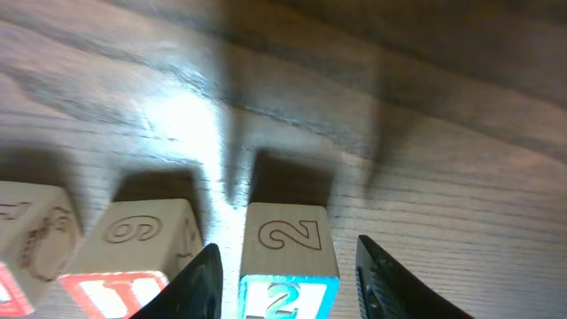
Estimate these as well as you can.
The red-edged block at (111, 295) left of the gripper?
Answer:
Yes.
pointing at the wooden block at (40, 231): required horizontal and vertical move
Answer:
Left: 0.075 metres and up: 0.013 metres.
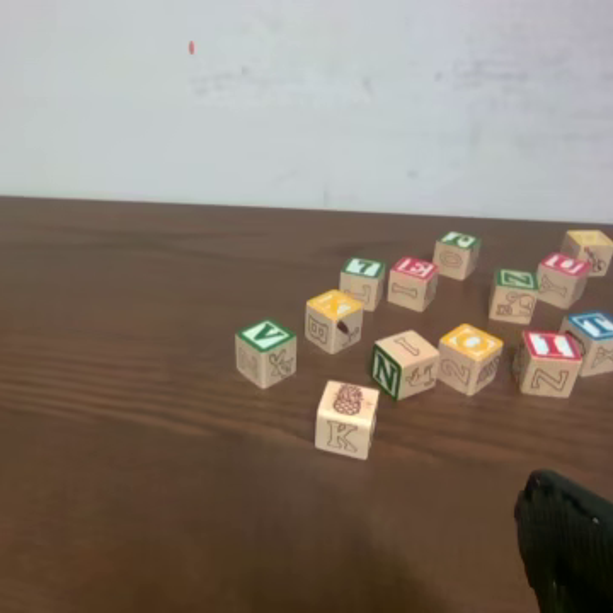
The pale block at (406, 356) left of the gripper?
Answer:
No.
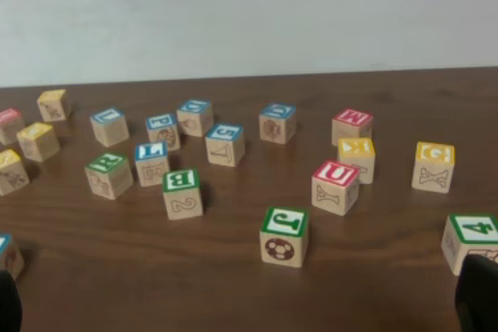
The wooden block at (336, 175) left of the gripper?
Answer:
No.
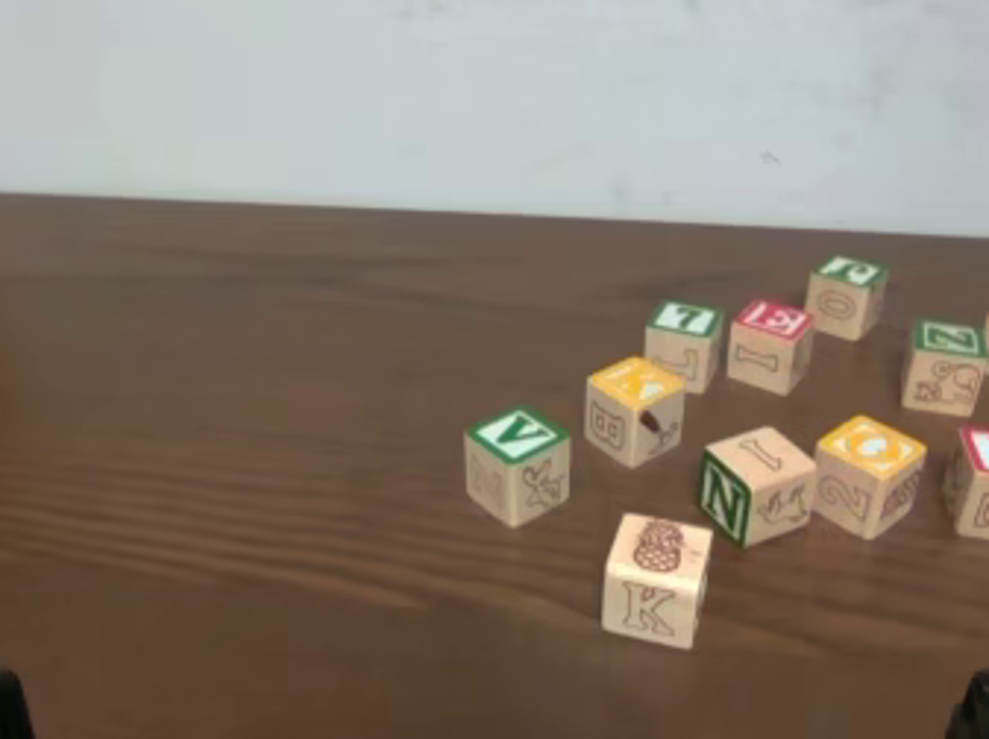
The pale block at (758, 473) left of the gripper?
Answer:
No.
